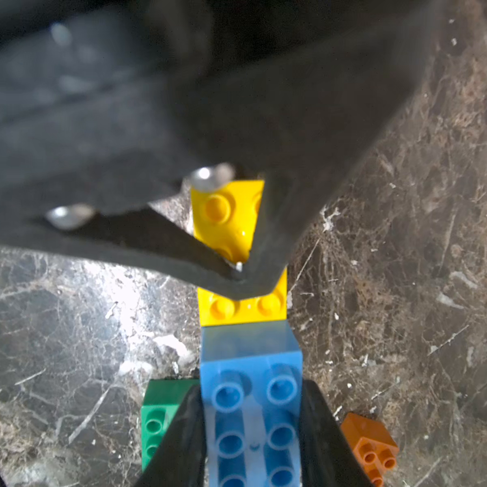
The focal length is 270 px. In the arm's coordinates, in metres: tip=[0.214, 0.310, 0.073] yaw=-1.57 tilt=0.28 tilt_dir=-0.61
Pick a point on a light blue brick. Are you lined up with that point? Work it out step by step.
Light blue brick: at (251, 356)
Spot straight below the gripper: (253, 399)
Gap right in the picture ≈ -0.002 m
Gap up in the picture ≈ 0.020 m
Picture right, in the arm's axes = (cos(yaw), sin(yaw)) = (cos(-1.57), sin(-1.57)) = (0.001, -1.000)
Picture up, in the arm's axes = (-sin(yaw), cos(yaw)) = (1.000, 0.001)
Move = gap right * picture right + gap up * picture up = -0.002 * (0.001, -1.000) + 0.020 * (1.000, 0.001) = (0.020, 0.002) m
Goal = tip + move = (0.214, 0.310) + (0.020, 0.002) = (0.234, 0.312) m
Distance to move = sqrt(0.020^2 + 0.002^2) = 0.02010 m
Lined up (within 0.02 m)? 0.02010 >= 0.02, so no
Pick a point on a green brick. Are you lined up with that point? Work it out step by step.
Green brick: at (165, 391)
Spot straight below the gripper: (253, 399)
Gap right in the picture ≈ -0.041 m
Gap up in the picture ≈ -0.044 m (as if seen from straight overhead; perspective puts the point's pixel above the landing spot)
Picture right, in the arm's axes = (cos(yaw), sin(yaw)) = (cos(-1.57), sin(-1.57)) = (0.001, -1.000)
Picture up, in the arm's axes = (-sin(yaw), cos(yaw)) = (1.000, 0.001)
Move = gap right * picture right + gap up * picture up = -0.041 * (0.001, -1.000) + (-0.044) * (1.000, 0.001) = (-0.044, 0.041) m
Goal = tip + move = (0.214, 0.310) + (-0.044, 0.041) = (0.170, 0.351) m
Distance to move = sqrt((-0.044)^2 + 0.041^2) = 0.060 m
Lined up (within 0.02 m)? 0.060 >= 0.02, so no
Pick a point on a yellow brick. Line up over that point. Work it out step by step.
Yellow brick: at (225, 210)
Spot straight below the gripper: (253, 399)
Gap right in the picture ≈ -0.008 m
Gap up in the picture ≈ 0.060 m
Picture right, in the arm's axes = (cos(yaw), sin(yaw)) = (cos(-1.57), sin(-1.57)) = (0.001, -1.000)
Picture up, in the arm's axes = (-sin(yaw), cos(yaw)) = (1.000, 0.001)
Move = gap right * picture right + gap up * picture up = -0.008 * (0.001, -1.000) + 0.060 * (1.000, 0.001) = (0.060, 0.008) m
Goal = tip + move = (0.214, 0.310) + (0.060, 0.008) = (0.274, 0.318) m
Distance to move = sqrt(0.060^2 + 0.008^2) = 0.061 m
Lined up to begin with (within 0.02 m)? 0.061 >= 0.02, so no
